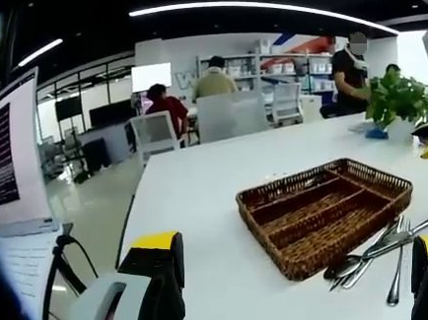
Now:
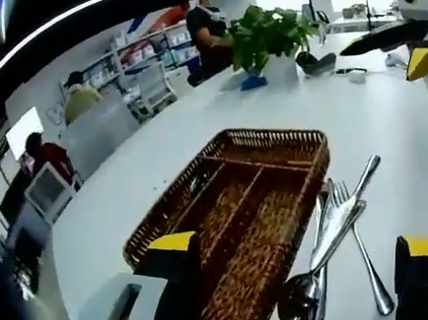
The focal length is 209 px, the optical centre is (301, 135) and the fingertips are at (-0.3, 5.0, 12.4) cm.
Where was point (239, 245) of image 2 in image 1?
[324, 226]
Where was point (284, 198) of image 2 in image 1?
[368, 214]
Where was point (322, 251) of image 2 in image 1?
[375, 250]
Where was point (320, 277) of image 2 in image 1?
[365, 264]
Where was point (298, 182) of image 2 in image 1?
[381, 206]
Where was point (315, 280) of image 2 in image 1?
[360, 262]
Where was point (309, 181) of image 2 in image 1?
[388, 206]
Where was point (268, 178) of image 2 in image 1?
[364, 199]
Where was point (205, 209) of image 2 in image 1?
[311, 199]
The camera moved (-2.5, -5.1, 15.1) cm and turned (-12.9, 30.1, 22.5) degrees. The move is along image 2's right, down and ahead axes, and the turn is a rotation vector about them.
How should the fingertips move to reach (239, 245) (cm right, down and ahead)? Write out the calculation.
Match in image 1: (324, 226)
Lens distortion: too large to triangulate
Estimated depth ≈ 25.5 cm
Right of the camera ≈ -8.7 cm
Down from the camera ≈ 15.5 cm
From the fingertips = (right, down, depth) - fingertips = (-8.7, 15.5, 25.5) - (-0.3, 5.0, 12.4) = (-8.4, 10.5, 13.1) cm
Would closing now pinch that exact spot? no
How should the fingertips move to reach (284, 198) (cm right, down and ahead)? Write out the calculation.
Match in image 1: (368, 214)
Lens distortion: large, but it mostly cancels out here
Corrected for the turn = (368, 214) rotated by (12.9, -30.1, -22.5) degrees = (271, 154)
Parallax in y = 154 - 198 = -44 px
Pixels from centre = 154 - 135 = 19 px
Depth = (focal length * move down - pixels from centre * move ahead) / parallax = (209 * (-5.1) - 19 * 15.1) / (-44) = (-1065.9 - 286.9) / (-44) = -1352.8 / (-44) = 30.7 cm
Right of the camera ≈ -2.5 cm
Down from the camera ≈ 9.6 cm
From the fingertips = (right, down, depth) - fingertips = (-2.5, 9.6, 30.7) - (-0.3, 5.0, 12.4) = (-2.2, 4.6, 18.3) cm
Would closing now pinch that exact spot? no
